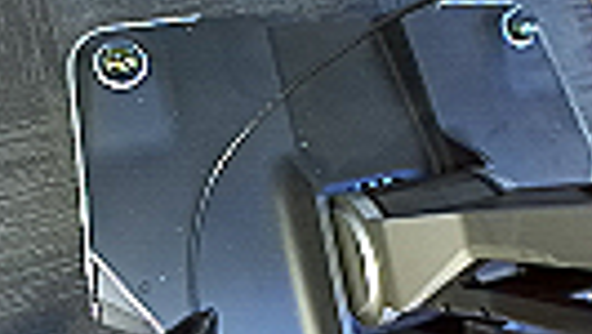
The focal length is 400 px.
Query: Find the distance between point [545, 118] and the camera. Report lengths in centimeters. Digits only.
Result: 57
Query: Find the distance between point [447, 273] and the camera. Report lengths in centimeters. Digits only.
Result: 29
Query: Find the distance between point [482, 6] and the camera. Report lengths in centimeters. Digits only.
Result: 60
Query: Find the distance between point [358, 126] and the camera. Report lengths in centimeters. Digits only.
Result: 51
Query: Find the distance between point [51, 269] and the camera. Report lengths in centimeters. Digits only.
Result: 59
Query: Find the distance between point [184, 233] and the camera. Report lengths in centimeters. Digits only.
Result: 39
